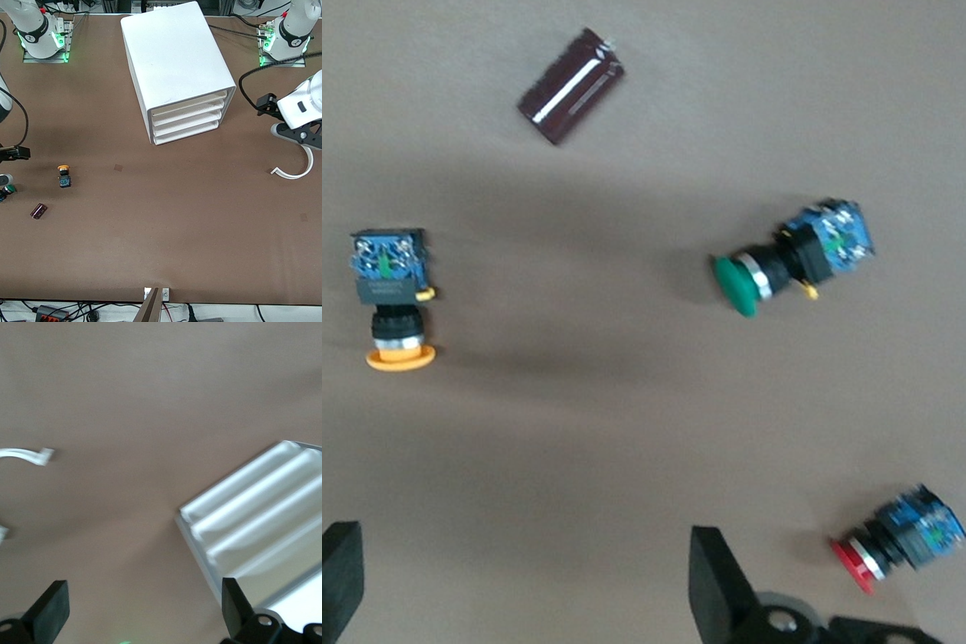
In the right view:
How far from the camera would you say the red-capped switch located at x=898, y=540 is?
About 37 centimeters from the camera.

